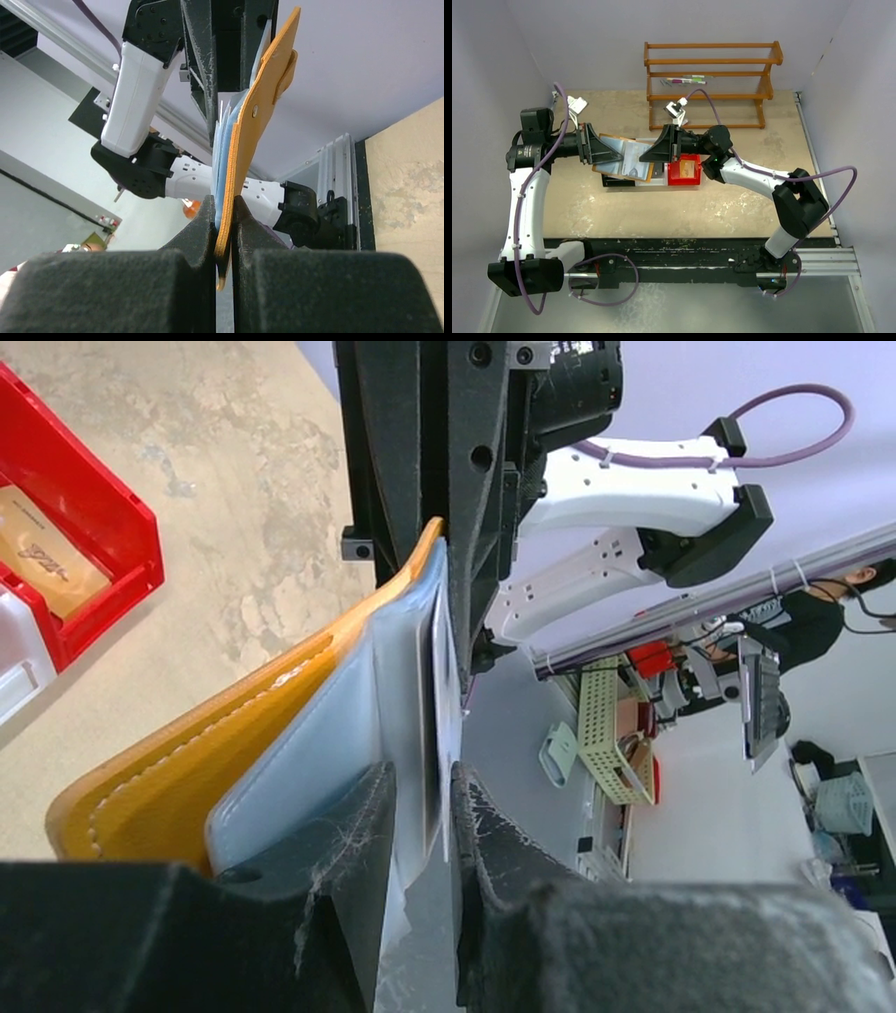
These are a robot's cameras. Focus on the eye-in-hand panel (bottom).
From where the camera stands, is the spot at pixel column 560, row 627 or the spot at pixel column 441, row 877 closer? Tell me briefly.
Closer: the spot at pixel column 441, row 877
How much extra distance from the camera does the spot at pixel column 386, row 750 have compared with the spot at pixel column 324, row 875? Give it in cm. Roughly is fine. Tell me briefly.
Roughly 7 cm farther from the camera.
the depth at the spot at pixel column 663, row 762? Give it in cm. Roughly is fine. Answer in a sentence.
I'd say 349 cm.
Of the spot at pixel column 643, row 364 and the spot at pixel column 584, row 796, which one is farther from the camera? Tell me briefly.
Farther: the spot at pixel column 584, row 796
